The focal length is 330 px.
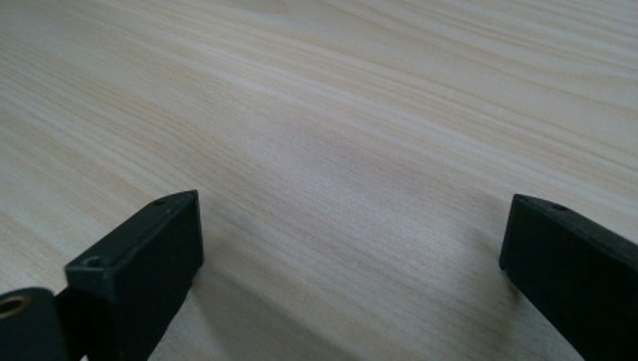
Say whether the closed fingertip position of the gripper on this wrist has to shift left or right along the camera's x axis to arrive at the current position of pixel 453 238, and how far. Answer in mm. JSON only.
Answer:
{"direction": "right", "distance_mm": 34}

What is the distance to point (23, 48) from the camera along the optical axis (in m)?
0.14

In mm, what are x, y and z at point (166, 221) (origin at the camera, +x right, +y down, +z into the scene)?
(-31, 8, 66)

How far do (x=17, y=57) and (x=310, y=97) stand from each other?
0.13 meters

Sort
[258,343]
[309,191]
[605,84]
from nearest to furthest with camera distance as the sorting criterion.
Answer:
[258,343]
[309,191]
[605,84]

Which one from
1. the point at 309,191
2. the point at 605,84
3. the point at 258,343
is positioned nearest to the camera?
the point at 258,343

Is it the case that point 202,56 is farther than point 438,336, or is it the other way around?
point 202,56

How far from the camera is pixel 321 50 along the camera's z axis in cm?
14.1

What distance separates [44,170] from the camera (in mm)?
114

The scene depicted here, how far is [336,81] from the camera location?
133 mm

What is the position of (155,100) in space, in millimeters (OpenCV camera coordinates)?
(-64, -32, 129)

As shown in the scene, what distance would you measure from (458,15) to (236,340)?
0.16m

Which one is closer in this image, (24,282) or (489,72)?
(24,282)

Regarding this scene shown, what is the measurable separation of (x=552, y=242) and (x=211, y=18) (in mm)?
156

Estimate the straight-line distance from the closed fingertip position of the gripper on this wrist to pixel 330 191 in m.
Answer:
0.006

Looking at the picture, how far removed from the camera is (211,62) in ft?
0.45

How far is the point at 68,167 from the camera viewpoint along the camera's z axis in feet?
0.38

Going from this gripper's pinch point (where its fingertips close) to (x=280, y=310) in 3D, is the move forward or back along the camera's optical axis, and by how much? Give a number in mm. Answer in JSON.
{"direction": "back", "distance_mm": 19}

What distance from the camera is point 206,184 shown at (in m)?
0.11

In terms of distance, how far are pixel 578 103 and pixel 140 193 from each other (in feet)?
0.55

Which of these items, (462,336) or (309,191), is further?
(309,191)

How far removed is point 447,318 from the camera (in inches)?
3.65

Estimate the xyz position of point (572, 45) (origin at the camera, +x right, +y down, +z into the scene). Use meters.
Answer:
(0.112, -0.059, 0.143)

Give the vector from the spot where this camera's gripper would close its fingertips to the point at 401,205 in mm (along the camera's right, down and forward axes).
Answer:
(19, 2, -4)

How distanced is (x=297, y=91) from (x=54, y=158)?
0.09 m

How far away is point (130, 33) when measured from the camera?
14.7 cm

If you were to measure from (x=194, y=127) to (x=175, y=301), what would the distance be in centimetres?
7.1
